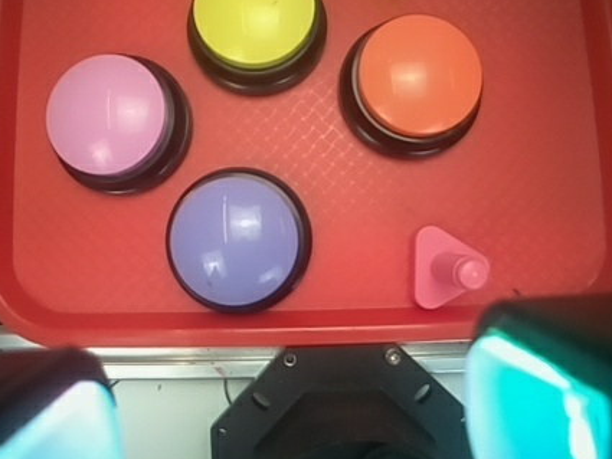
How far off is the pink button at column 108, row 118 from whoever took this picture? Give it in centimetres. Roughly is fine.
It's about 26cm away.

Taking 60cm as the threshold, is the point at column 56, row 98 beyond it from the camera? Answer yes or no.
No.

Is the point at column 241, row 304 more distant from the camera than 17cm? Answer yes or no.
Yes.

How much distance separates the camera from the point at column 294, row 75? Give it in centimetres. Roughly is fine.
Roughly 29cm from the viewpoint.

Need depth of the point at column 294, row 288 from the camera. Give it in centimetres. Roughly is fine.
I'd estimate 28cm.

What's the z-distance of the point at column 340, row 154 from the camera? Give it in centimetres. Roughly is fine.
Approximately 30cm.

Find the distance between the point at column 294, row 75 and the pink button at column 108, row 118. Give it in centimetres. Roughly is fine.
Roughly 11cm in a straight line.

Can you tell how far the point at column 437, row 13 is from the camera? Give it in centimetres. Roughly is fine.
31cm, roughly.

